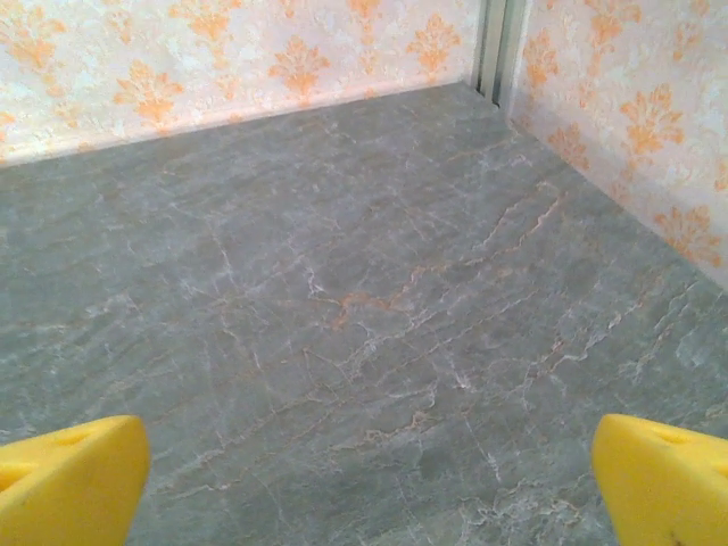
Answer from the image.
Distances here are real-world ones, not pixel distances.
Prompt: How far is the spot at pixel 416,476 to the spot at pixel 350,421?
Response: 0.04 m

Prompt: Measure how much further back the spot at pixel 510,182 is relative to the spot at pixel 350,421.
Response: 0.13 m

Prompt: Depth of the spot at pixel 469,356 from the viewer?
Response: 0.23 m

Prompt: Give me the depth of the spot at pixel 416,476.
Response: 0.19 m

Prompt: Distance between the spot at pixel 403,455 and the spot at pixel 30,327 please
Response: 0.23 m

